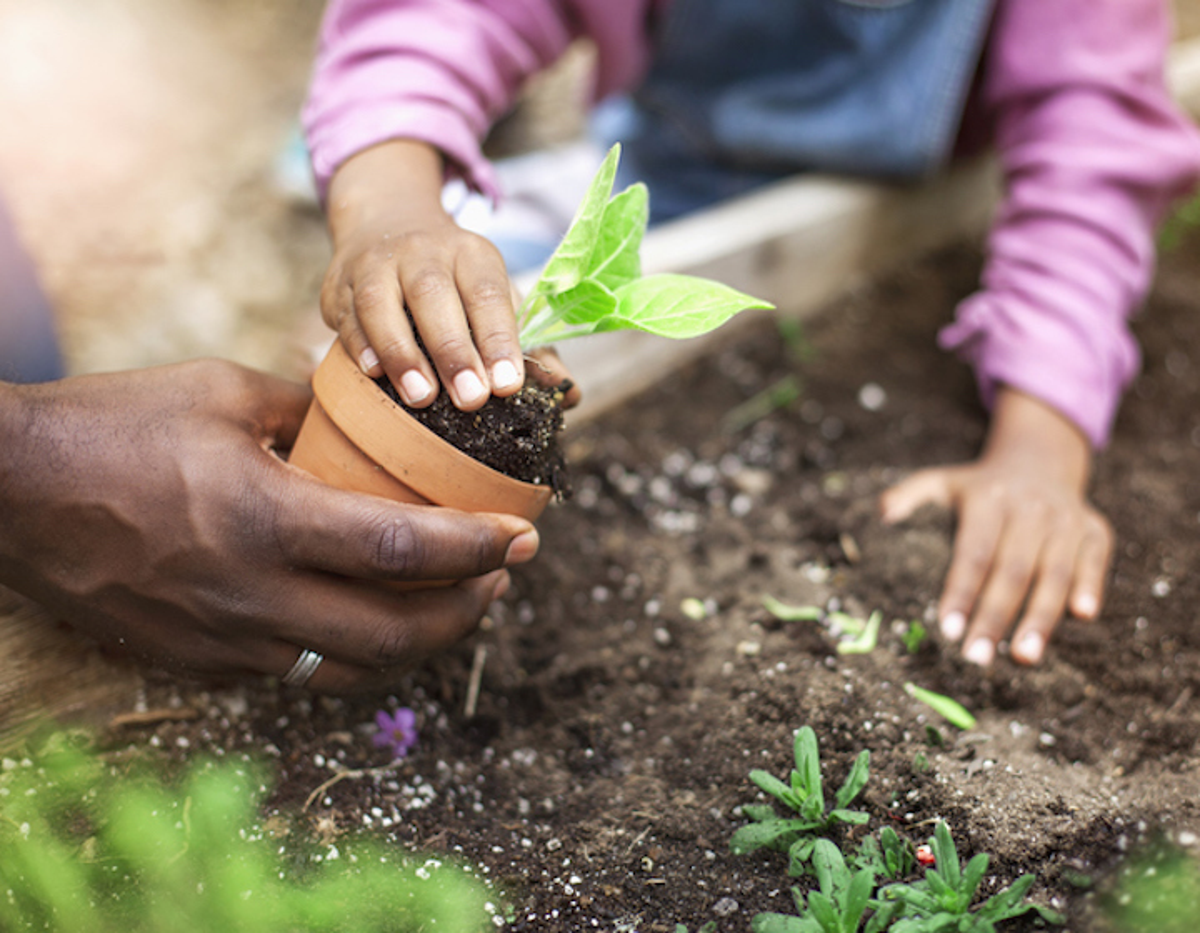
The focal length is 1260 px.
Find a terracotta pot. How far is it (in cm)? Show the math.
Location: (395, 449)
Edges: (309, 409), (535, 515)
Apparent size = √((535 − 309)² + (515 − 409)²) = 250 px
Physical size ≈ 7.5 cm
Depth = focal length × physical size ÷ apparent size = 1260 × 7.5 ÷ 250 = 37.8 cm
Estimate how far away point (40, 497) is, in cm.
36.1
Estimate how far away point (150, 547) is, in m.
0.363
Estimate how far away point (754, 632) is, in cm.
47.3
